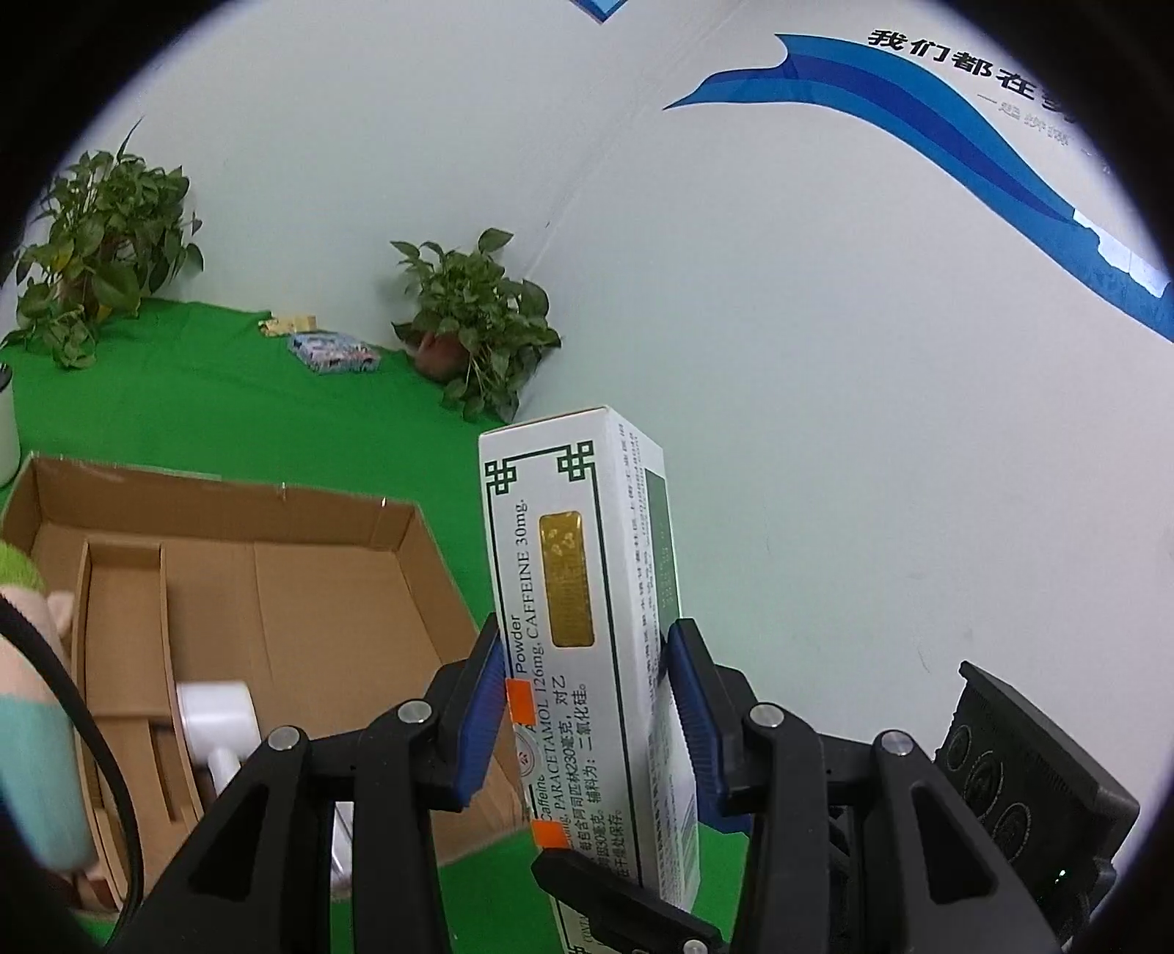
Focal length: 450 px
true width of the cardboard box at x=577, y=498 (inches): 1.5
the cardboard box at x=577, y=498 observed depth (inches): 4.0
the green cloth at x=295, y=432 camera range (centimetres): 55.1
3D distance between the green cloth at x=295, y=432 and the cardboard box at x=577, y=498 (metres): 0.629
